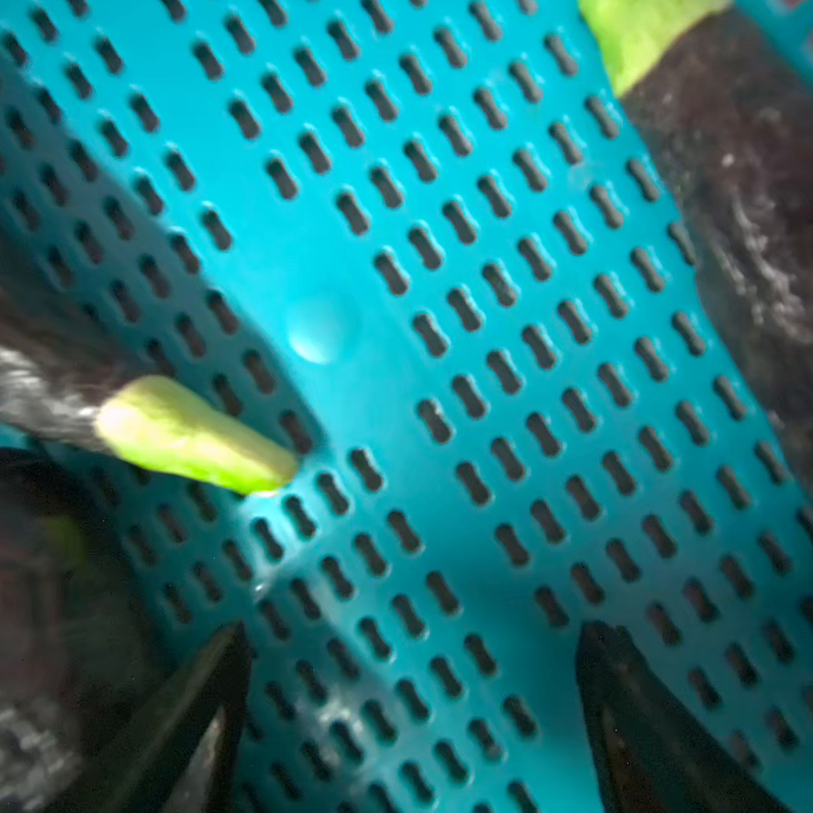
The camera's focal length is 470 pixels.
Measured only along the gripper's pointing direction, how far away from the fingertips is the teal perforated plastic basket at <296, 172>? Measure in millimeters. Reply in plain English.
The forward distance from the fingertips along the tool axis to the teal perforated plastic basket at <296, 172> is 50mm.
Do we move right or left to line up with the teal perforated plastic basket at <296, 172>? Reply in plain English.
Horizontally, the teal perforated plastic basket at <296, 172> is offset from the gripper to the left.
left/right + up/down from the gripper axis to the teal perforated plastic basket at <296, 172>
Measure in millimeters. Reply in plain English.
To line the gripper up with the teal perforated plastic basket at <296, 172> in its own frame, it should move 26mm left and 82mm up.
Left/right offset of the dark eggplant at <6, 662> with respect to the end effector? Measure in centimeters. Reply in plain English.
The side offset from the fingertips to the dark eggplant at <6, 662> works out to 6.6cm left.
